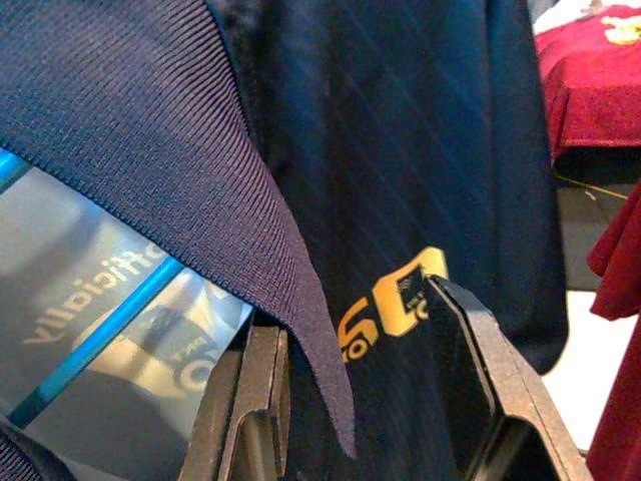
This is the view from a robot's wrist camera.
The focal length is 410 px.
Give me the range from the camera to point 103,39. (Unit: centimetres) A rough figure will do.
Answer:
8 centimetres or so.
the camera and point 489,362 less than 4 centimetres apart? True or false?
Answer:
false
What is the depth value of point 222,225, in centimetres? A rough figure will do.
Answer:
The camera is 9 centimetres from point 222,225.
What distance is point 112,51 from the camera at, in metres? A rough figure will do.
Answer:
0.08 metres, roughly.
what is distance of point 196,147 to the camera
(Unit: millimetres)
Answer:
It's about 87 millimetres away.
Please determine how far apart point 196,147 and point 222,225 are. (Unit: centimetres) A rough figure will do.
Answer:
roughly 2 centimetres
